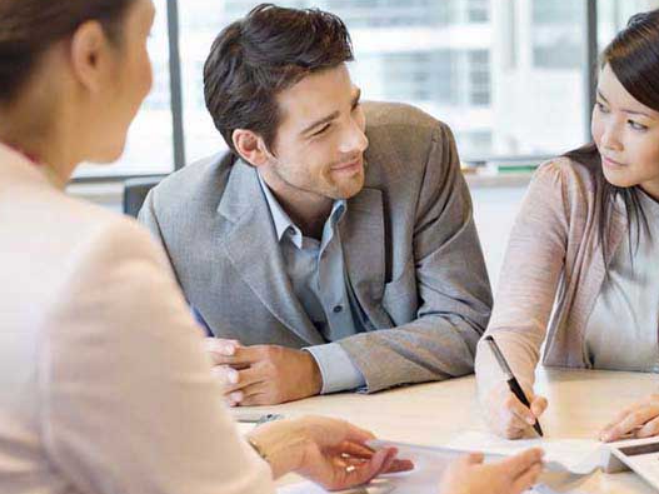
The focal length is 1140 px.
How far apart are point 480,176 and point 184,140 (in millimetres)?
1139

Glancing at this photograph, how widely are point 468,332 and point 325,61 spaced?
53cm

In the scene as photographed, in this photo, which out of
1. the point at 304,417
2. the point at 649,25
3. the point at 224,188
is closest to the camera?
the point at 304,417

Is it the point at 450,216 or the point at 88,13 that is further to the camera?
the point at 450,216

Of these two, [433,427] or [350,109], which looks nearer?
[433,427]

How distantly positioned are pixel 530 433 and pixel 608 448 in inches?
6.0

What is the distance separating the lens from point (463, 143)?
4.44 m

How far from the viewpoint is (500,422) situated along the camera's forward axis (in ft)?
5.17

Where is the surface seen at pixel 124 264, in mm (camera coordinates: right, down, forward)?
(-144, 12, 809)

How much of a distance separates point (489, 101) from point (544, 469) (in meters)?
3.18

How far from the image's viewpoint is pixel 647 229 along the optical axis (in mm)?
1941

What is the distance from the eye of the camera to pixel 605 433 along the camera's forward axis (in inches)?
60.2

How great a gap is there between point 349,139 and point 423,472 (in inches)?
29.1

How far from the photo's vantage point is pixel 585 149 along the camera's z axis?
2009mm

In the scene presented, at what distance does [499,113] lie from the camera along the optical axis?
444cm

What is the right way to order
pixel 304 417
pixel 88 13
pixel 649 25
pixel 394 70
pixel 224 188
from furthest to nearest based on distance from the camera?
pixel 394 70
pixel 224 188
pixel 649 25
pixel 304 417
pixel 88 13

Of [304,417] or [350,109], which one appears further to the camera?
[350,109]

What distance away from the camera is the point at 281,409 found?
1.77 metres

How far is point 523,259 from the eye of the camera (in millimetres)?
1939

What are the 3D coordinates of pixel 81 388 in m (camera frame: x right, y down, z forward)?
(-0.17, 0.10, 0.79)

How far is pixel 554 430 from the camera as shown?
1.59m

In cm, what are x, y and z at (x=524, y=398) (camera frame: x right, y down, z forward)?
(28, 22, 163)

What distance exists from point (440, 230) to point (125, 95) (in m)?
1.15
